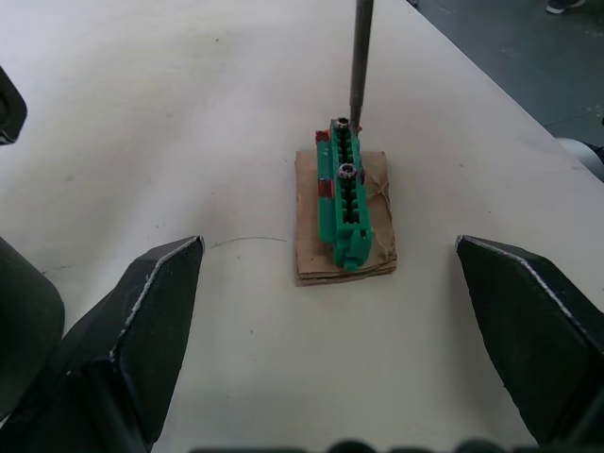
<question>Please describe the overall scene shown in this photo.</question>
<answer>A green component with metal screws rests on a piece of brown cardboard on a pale tabletop, and a thin metal rod reaches down to it from above. Dark gripper fingers extend into view on both sides. A darker floor is visible beyond the edge of the table.</answer>
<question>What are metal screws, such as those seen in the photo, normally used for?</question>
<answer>Screws are normally used to fasten parts together.</answer>
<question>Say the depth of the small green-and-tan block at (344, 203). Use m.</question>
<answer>0.100</answer>
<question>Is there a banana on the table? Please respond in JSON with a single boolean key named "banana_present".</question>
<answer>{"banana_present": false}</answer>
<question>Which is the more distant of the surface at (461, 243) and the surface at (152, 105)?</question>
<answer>surface at (152, 105)</answer>
